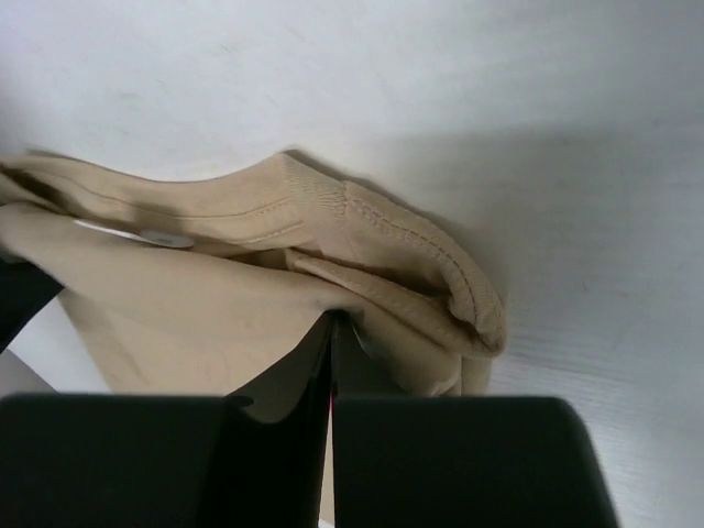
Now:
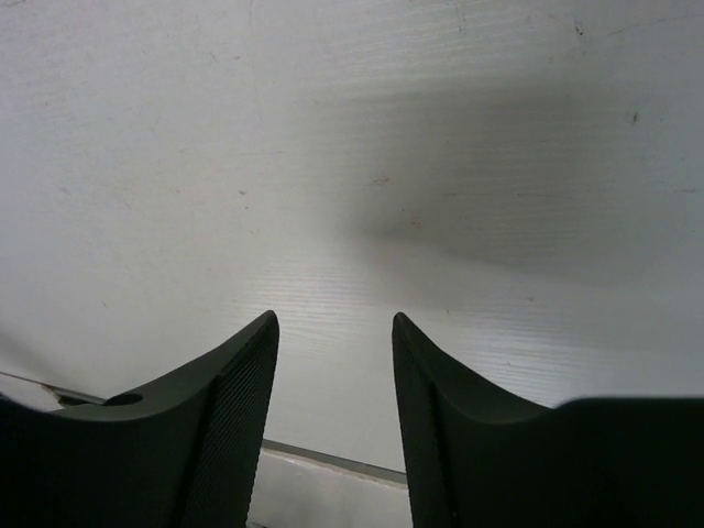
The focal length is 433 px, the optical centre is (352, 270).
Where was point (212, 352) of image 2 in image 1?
on the gripper
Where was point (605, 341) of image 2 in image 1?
out of view
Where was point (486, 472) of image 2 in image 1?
on the gripper
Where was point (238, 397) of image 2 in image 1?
on the gripper
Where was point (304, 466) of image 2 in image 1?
out of view
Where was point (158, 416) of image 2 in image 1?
on the gripper
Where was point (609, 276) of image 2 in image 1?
out of view
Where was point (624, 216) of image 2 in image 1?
out of view
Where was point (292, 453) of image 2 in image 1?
out of view
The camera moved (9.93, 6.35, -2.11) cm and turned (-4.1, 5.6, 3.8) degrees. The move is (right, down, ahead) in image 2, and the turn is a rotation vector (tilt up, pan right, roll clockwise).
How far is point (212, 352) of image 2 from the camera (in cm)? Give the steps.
Same point in image 1: it moves with the camera, so can't triangulate
Depth by eye: about 10.4 cm
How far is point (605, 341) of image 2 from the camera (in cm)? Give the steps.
Same point in image 1: out of view, so can't triangulate
Depth by eye: about 17.8 cm
